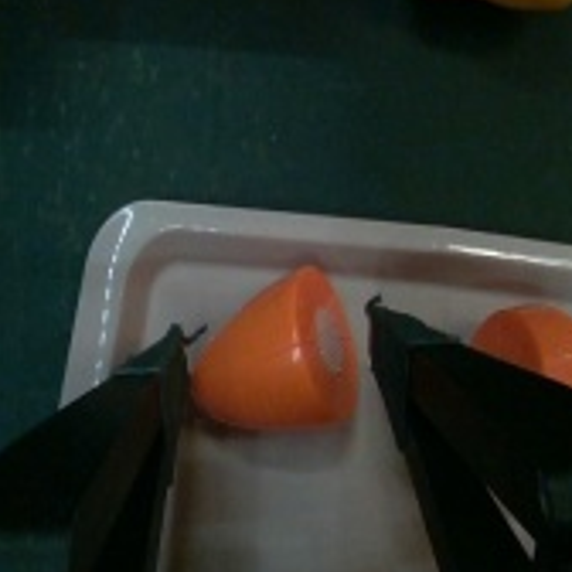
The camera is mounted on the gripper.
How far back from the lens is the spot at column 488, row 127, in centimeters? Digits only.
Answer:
18.6
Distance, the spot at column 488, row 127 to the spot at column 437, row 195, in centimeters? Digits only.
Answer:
2.7
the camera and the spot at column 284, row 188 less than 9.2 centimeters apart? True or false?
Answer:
False
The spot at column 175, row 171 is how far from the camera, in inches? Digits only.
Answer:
6.8
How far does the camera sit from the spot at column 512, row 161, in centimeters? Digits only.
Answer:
18.6
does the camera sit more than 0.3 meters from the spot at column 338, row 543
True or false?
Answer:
False
